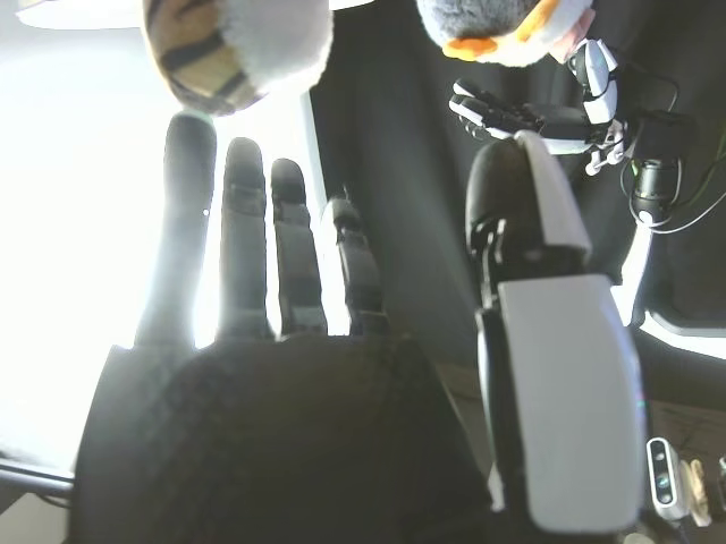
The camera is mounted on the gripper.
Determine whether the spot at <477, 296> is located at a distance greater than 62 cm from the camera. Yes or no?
yes

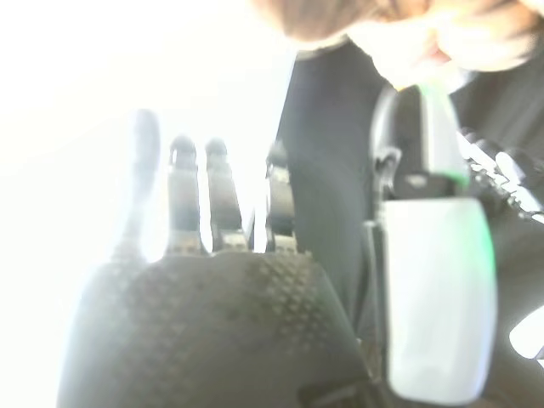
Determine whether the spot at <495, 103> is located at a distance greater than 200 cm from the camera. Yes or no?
no

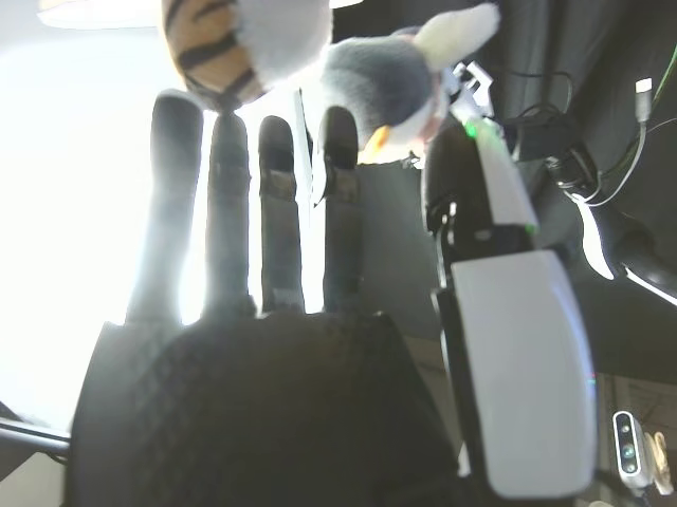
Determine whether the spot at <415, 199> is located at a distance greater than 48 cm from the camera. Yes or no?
yes

